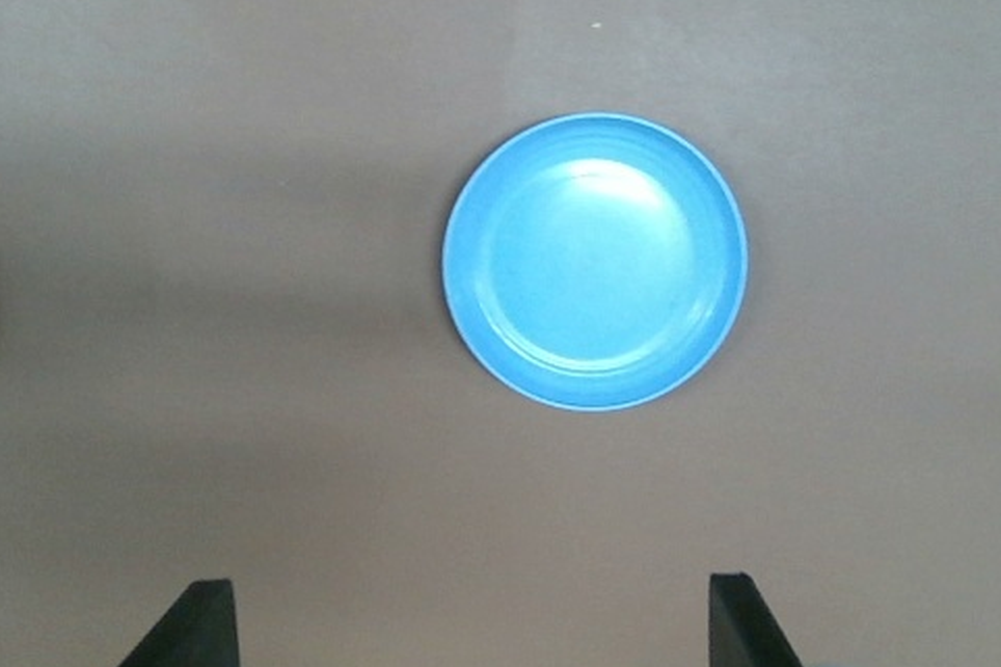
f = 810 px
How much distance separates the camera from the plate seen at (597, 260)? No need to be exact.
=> 0.54 metres.
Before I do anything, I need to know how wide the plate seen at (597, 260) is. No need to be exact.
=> roughly 0.20 metres
